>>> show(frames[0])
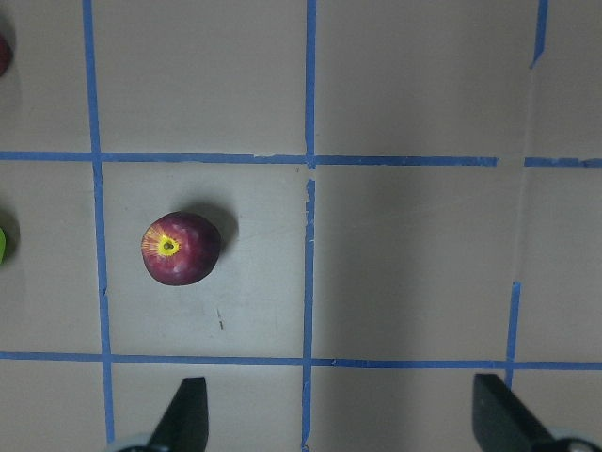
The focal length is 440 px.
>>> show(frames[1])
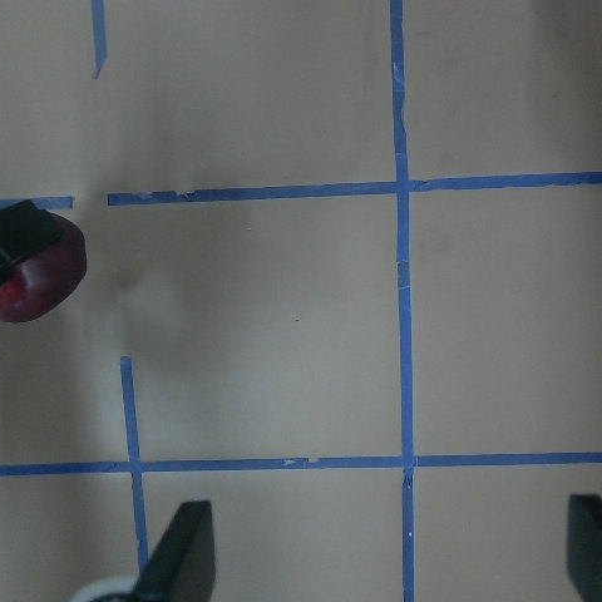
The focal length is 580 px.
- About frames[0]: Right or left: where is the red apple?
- Left
